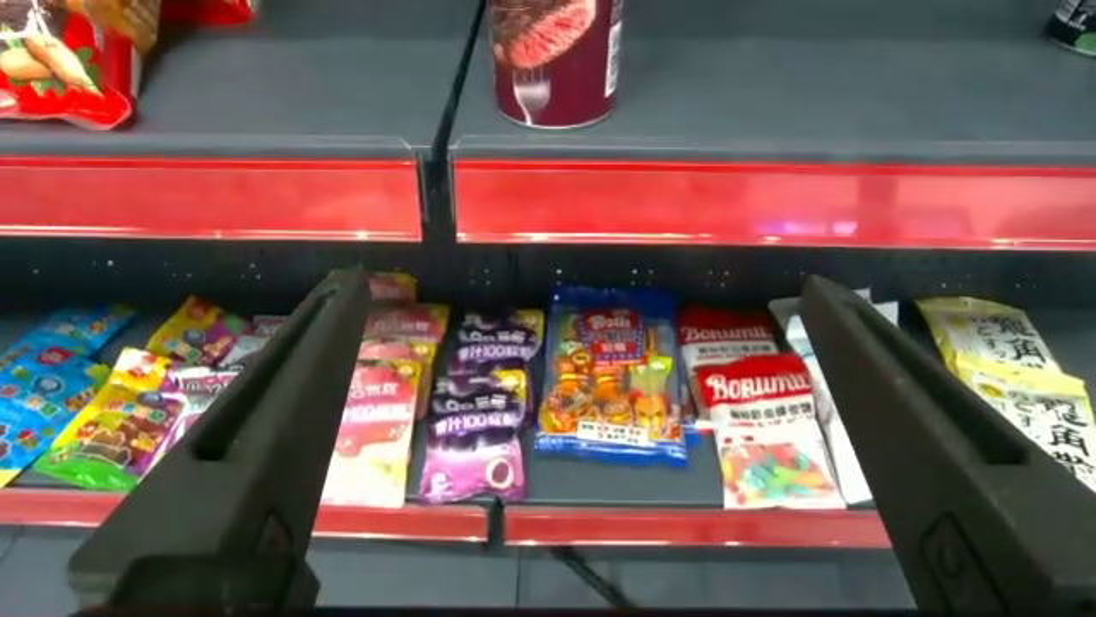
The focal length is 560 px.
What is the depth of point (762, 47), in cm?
35.1
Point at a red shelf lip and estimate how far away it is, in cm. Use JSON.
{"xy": [538, 525], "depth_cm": 56.0}
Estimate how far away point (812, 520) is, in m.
0.561
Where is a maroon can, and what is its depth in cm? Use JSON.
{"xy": [553, 35], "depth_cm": 24.4}
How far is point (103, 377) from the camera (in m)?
0.664
